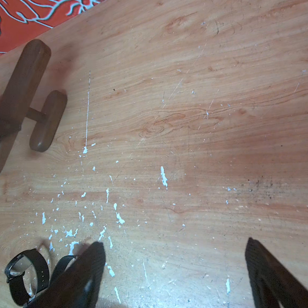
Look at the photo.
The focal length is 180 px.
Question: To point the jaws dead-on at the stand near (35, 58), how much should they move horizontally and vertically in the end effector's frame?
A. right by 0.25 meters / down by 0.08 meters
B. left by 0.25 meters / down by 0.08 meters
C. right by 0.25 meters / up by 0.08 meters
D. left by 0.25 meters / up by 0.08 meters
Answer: D. left by 0.25 meters / up by 0.08 meters

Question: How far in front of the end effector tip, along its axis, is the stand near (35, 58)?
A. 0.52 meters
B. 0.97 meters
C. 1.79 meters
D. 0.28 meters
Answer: D. 0.28 meters

